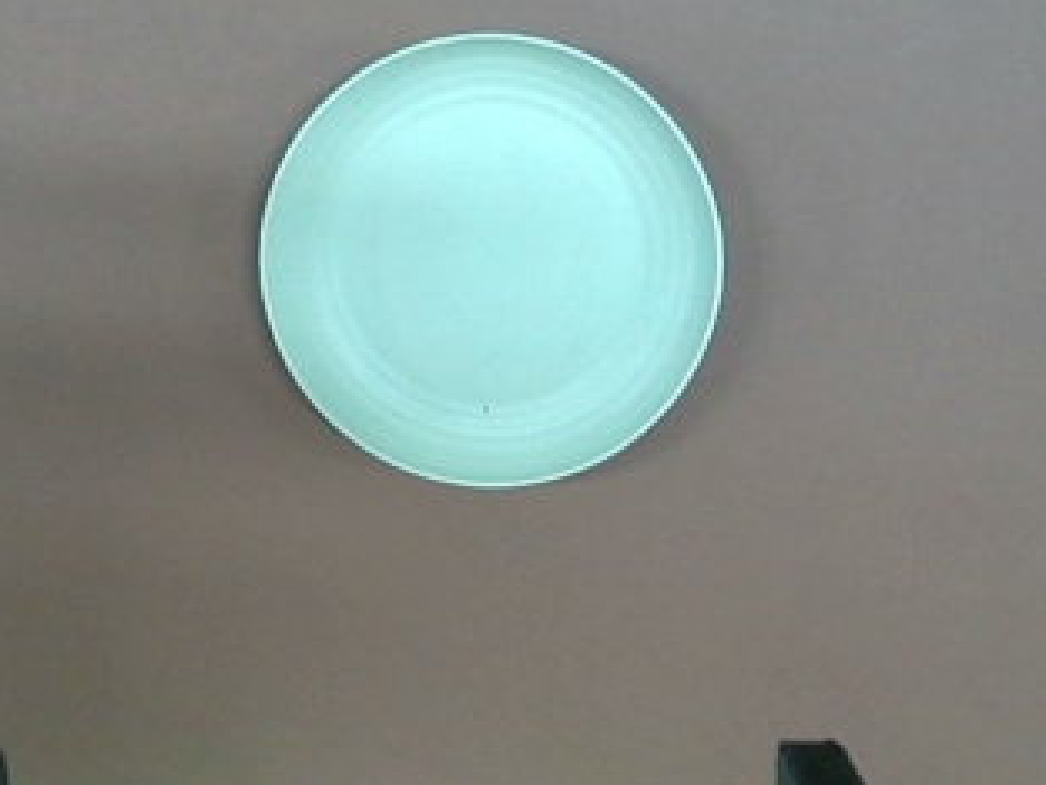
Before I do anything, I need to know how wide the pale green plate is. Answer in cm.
approximately 22.4cm
